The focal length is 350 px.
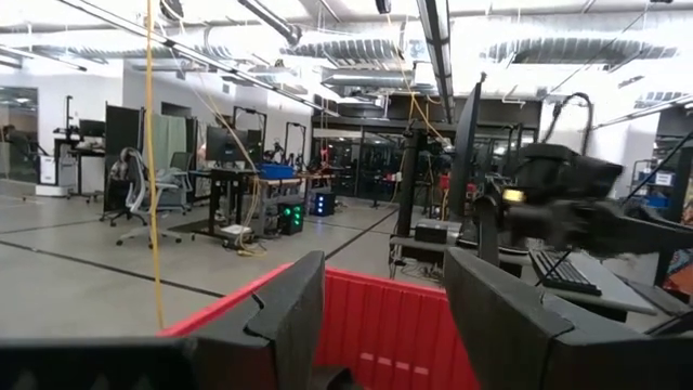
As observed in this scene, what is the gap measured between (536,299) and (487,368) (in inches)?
0.84

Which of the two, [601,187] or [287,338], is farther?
[601,187]

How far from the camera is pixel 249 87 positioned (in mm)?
5781

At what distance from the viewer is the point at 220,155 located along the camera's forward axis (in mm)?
4201

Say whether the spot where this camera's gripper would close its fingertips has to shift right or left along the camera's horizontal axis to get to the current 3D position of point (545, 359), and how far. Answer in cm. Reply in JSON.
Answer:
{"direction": "right", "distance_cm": 2.3}

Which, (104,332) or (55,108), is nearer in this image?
(104,332)

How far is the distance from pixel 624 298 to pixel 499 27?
3505 mm

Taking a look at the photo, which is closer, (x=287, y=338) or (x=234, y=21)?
(x=287, y=338)

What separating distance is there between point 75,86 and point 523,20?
6012 millimetres

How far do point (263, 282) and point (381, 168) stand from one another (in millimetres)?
5613

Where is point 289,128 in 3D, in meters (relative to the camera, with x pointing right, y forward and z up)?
(-1.011, 5.947, 1.185)

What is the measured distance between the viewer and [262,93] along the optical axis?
5833 millimetres

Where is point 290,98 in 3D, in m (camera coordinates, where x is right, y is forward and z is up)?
(-0.984, 5.884, 1.684)

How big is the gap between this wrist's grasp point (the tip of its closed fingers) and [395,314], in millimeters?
529

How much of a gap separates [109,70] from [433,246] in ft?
18.878

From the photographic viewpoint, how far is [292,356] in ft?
0.230

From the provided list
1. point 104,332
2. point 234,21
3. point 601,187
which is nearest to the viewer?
point 601,187

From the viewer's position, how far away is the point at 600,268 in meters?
1.332

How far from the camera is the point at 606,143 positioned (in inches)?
191.79

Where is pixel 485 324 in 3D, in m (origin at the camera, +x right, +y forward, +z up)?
(0.031, 0.079, -0.028)

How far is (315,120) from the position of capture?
6.087 m

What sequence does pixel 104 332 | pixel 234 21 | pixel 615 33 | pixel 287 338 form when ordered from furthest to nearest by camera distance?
1. pixel 234 21
2. pixel 615 33
3. pixel 104 332
4. pixel 287 338

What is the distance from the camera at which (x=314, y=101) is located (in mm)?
6020

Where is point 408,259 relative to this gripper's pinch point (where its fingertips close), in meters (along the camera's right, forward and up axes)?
(0.216, 1.225, -0.213)

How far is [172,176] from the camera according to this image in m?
4.832

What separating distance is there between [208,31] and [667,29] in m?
5.166

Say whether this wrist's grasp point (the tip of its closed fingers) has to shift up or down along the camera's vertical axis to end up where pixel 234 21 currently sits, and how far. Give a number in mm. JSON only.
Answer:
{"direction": "up", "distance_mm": 2383}
